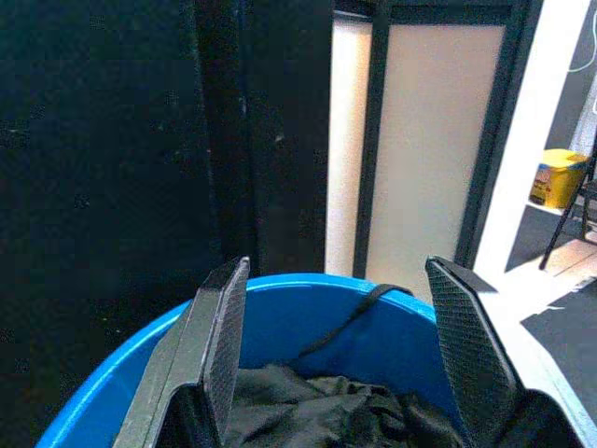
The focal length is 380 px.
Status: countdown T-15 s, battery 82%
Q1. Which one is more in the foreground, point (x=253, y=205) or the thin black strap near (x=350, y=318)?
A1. the thin black strap near (x=350, y=318)

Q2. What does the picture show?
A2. Two dark gripper fingers reach over a round blue container holding dark fabric, with dark-framed pale panels behind it and a yellow bucket in the background.

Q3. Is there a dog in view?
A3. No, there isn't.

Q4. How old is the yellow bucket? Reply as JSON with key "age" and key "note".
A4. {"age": null, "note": "can't tell from the photo"}

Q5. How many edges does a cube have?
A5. Twelve edges.

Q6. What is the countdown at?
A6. The countdown is at T-15 s.

